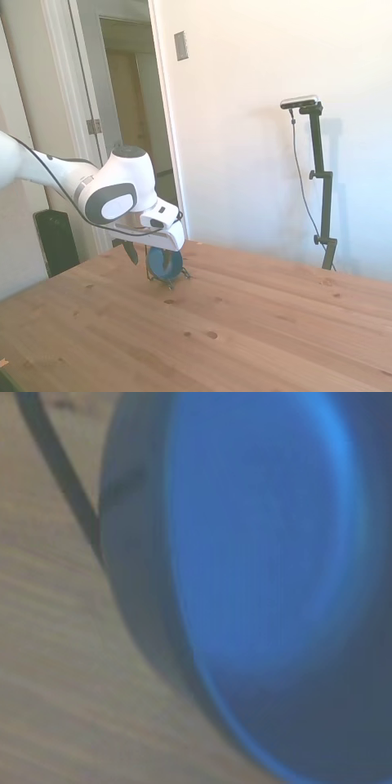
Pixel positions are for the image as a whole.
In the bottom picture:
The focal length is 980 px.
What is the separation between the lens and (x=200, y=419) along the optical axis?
25.2 cm

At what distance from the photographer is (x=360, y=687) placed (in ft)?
0.860

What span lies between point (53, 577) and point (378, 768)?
0.441ft

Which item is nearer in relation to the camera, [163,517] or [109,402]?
[163,517]

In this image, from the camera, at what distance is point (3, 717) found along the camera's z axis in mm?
312

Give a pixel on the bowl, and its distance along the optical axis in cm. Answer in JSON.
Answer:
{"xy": [322, 524], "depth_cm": 27.3}

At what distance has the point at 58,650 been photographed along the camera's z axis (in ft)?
1.036

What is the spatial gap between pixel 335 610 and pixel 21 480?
129mm

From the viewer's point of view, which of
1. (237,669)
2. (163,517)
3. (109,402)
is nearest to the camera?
(163,517)

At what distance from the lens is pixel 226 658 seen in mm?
255

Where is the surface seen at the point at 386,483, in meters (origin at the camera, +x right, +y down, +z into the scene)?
(0.054, -0.030, 0.277)

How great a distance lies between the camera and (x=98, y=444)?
0.342 meters

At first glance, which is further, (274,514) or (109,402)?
(109,402)

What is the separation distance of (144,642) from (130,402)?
0.172 feet

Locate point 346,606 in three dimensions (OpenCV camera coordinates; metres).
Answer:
(0.042, 0.005, 0.272)

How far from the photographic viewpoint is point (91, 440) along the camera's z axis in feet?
1.128

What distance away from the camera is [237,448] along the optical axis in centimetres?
25.9

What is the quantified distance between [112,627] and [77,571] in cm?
2.4
